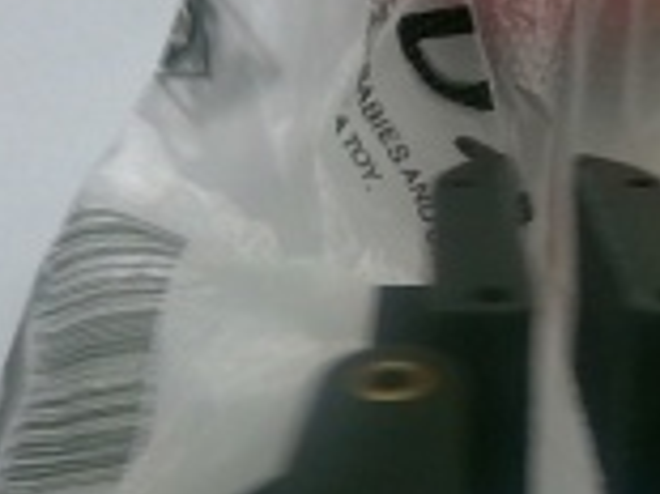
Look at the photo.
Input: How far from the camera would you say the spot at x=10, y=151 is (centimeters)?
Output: The depth is 23.5 centimeters.
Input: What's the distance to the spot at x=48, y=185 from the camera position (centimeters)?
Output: That's 22.7 centimeters.
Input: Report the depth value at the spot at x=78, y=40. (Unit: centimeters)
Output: It's roughly 25.3 centimeters from the lens.
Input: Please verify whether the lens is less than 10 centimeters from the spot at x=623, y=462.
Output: yes
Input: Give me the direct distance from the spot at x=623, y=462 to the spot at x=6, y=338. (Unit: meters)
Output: approx 0.156 meters
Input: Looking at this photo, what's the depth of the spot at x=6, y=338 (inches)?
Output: Roughly 8.1 inches from the viewpoint.
